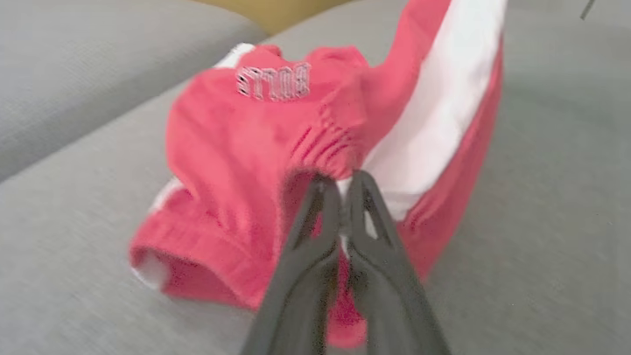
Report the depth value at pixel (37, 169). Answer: 33.4 cm
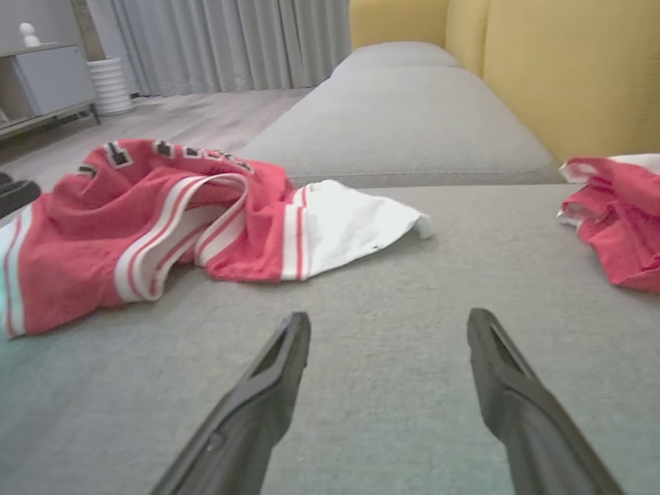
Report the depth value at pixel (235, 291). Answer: 26.8 cm
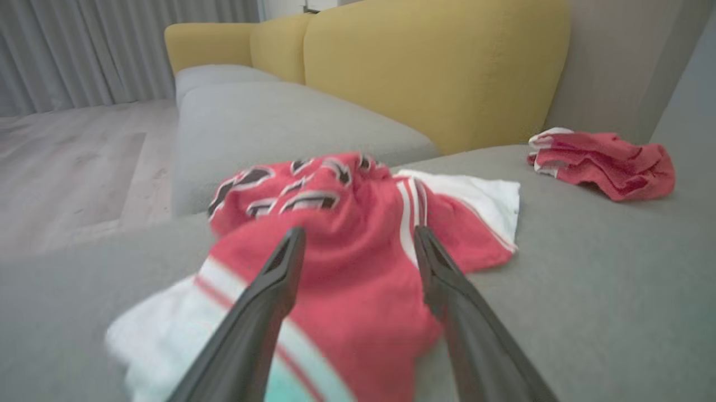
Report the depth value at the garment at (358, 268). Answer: 14.3 cm
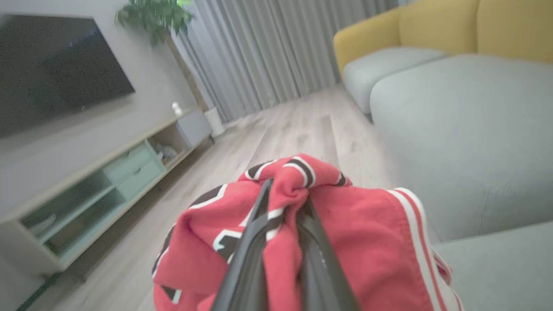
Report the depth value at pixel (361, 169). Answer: 120.1 cm
